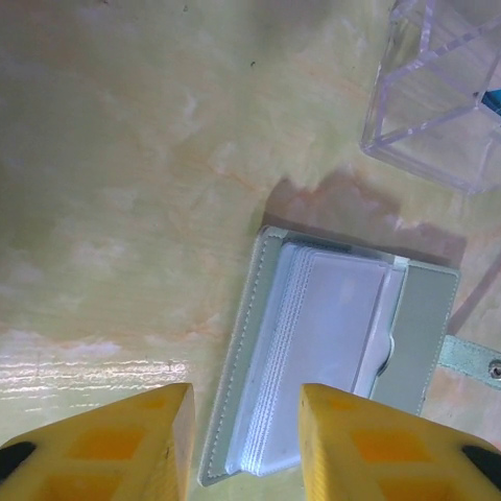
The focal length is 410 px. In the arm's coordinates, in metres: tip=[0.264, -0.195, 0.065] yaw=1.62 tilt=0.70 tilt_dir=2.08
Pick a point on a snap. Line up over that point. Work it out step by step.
Snap: pixel (478, 363)
Where the gripper would land: (150, 310)
Offset right in the picture: about 0.198 m
Offset up in the picture: about -0.070 m
Picture right, in the arm's axes = (cos(yaw), sin(yaw)) = (cos(1.62), sin(1.62)) = (-0.049, 0.999)
Picture up, in the arm's axes = (-sin(yaw), cos(yaw)) = (-0.999, -0.049)
Move = offset right * picture right + offset up * picture up = 0.198 * (-0.049, 0.999) + (-0.070) * (-0.999, -0.049) = (0.060, 0.201) m
Goal = tip + move = (0.264, -0.195) + (0.060, 0.201) = (0.324, 0.006) m
Length of the move = sqrt(0.060^2 + 0.201^2) = 0.210 m
Lined up to begin with (within 0.02 m)? 0.210 >= 0.02, so no
